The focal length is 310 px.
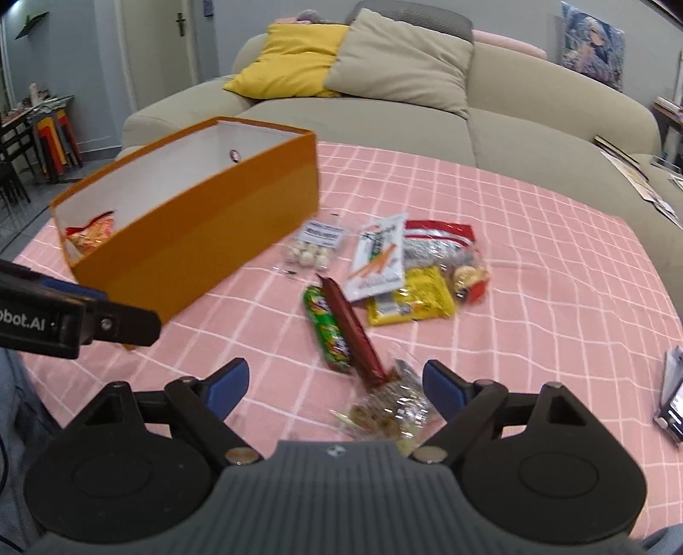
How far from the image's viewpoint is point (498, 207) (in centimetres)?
43.2

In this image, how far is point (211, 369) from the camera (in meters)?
0.25

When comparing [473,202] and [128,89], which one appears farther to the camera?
[128,89]

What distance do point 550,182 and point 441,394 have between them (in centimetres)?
63.2

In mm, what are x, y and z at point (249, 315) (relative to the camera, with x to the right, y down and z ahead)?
(-83, 26, 295)

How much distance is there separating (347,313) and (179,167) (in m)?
0.36

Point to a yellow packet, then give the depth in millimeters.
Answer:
[412,299], 290 millimeters

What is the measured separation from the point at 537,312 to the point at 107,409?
0.36 metres

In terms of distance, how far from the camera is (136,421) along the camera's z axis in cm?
6.3

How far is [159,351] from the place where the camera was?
0.871ft

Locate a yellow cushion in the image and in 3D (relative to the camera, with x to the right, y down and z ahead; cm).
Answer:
[290, 64], at (-15.2, -75.2, 86.4)

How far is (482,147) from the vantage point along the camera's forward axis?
2.043 ft

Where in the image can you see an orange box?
(205, 222)

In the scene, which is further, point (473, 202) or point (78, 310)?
point (473, 202)

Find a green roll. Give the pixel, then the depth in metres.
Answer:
(326, 328), 0.262 metres

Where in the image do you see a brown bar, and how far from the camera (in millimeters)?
(351, 333), 251 millimeters

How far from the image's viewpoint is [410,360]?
0.853ft

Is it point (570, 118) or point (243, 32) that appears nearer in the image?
point (570, 118)

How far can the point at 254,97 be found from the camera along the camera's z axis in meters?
0.93

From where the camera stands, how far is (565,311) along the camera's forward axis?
11.28 inches

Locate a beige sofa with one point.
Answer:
(427, 115)

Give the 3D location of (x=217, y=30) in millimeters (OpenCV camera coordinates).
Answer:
(-619, -1347, 1165)

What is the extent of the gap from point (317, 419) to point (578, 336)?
280 mm
